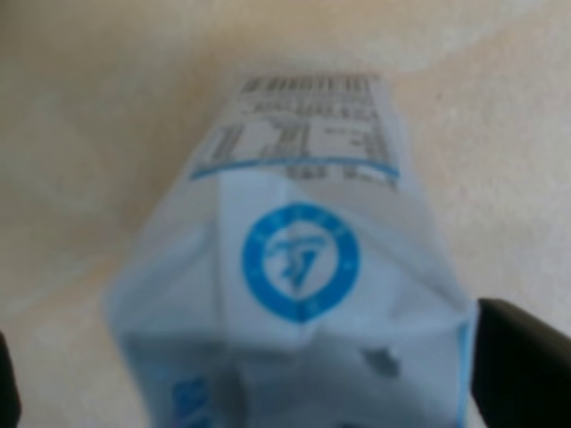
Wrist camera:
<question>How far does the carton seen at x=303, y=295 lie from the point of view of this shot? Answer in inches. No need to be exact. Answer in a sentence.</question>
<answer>The carton seen at x=303, y=295 lies at roughly 2 in from the camera.</answer>
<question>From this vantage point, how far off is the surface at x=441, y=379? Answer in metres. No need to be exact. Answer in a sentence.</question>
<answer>The depth of the surface at x=441, y=379 is 0.06 m.</answer>
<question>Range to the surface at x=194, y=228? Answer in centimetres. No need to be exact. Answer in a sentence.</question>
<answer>From the viewpoint of this photo, the surface at x=194, y=228 is 6 cm away.</answer>
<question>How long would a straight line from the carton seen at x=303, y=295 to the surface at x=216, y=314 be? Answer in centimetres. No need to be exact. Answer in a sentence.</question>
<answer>The distance separating the carton seen at x=303, y=295 and the surface at x=216, y=314 is roughly 1 cm.</answer>
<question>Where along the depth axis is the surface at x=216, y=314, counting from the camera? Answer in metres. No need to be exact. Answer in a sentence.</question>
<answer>Seen from the camera, the surface at x=216, y=314 lies at a depth of 0.06 m.</answer>
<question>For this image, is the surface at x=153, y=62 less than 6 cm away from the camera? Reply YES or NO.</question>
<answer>NO</answer>
